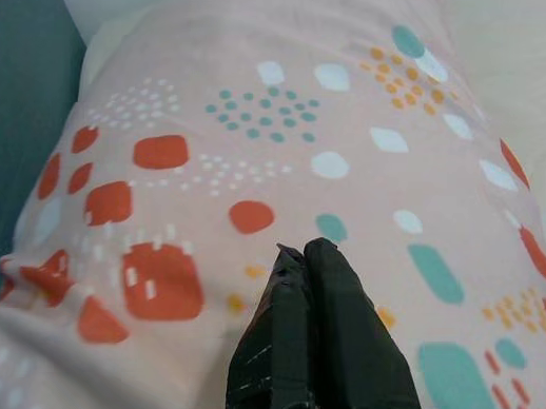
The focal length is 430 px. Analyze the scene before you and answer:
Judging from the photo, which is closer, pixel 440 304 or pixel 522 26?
pixel 440 304

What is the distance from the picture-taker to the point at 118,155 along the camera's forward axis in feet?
0.759

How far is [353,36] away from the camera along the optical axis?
291mm

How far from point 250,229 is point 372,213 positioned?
57 mm

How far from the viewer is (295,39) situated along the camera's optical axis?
0.952ft

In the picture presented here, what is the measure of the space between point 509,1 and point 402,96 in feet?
1.537

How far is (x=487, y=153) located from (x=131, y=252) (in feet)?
0.669

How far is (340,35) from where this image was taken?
292 mm

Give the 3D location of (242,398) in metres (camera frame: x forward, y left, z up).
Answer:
(0.067, 0.005, -0.030)

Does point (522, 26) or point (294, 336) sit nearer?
point (294, 336)

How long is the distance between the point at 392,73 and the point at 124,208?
17.9 centimetres

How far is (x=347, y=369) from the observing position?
0.065 m

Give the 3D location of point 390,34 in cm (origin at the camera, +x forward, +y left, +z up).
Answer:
(29.5, -7.8, 11.3)

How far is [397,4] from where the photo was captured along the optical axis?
33.1 centimetres

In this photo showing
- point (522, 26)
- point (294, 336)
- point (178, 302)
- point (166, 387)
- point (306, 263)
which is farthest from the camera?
point (522, 26)

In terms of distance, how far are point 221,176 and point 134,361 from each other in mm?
94

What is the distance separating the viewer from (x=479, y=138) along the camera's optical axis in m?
0.261

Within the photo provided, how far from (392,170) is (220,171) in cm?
8.6

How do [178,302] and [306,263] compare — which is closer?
[306,263]

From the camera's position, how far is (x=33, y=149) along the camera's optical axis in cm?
45.6

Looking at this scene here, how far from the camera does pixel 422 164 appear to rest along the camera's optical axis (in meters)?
0.228

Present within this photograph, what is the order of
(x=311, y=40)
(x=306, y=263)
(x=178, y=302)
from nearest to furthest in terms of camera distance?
(x=306, y=263)
(x=178, y=302)
(x=311, y=40)

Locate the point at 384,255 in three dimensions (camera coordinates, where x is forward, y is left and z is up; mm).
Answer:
(184, -47, -22)
